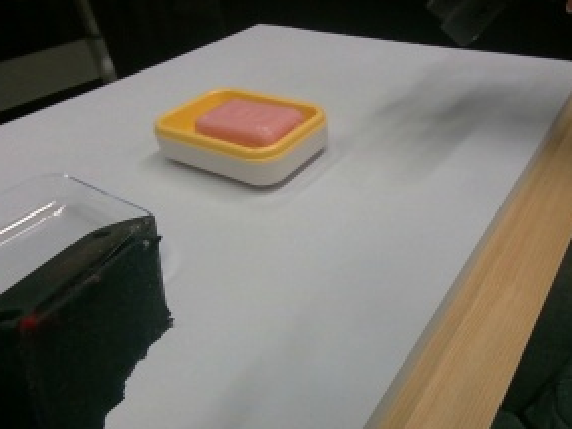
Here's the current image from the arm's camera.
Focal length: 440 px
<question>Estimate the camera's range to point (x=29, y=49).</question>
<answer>roughly 70.6 inches</answer>
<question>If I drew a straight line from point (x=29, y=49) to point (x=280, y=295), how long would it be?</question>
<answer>roughly 76.6 inches</answer>
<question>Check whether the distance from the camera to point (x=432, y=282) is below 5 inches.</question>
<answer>no</answer>
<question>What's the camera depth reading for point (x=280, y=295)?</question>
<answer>roughly 10.0 inches</answer>
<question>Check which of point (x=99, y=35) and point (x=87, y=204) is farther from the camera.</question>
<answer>point (x=99, y=35)</answer>
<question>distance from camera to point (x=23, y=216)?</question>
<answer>roughly 13.5 inches</answer>
